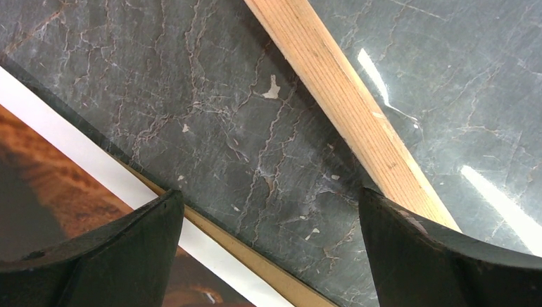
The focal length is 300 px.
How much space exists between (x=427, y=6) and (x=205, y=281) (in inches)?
6.75

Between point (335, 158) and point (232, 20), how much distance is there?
3.08 inches

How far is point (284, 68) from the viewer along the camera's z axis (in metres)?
0.137

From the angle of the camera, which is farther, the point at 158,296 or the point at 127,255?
the point at 158,296

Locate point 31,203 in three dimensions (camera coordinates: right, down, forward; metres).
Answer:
(-0.129, 0.027, 0.163)

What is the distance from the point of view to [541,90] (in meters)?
0.130

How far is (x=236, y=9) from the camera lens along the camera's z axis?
5.18 inches

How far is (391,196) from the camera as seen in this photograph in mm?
131

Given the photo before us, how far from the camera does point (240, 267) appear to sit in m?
0.164

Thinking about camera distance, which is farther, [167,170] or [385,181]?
[167,170]

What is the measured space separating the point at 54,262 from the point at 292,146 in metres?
0.103

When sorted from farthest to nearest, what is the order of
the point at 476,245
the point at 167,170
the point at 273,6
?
the point at 167,170
the point at 273,6
the point at 476,245

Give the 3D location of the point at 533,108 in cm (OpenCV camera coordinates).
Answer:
(11.6, -2.0, 13.2)

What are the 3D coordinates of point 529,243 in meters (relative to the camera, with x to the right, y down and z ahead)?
(0.131, 0.046, 0.151)

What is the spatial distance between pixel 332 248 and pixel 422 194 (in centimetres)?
5.6

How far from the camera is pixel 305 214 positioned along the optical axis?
0.514 ft

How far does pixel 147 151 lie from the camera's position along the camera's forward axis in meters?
0.154

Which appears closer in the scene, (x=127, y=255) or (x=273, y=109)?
(x=127, y=255)

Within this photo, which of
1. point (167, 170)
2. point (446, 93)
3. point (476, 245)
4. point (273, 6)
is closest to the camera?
point (476, 245)

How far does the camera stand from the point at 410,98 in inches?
5.33

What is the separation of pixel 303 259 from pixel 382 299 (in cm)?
5.4

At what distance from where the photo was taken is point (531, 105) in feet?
0.432

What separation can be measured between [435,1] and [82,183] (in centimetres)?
18.4
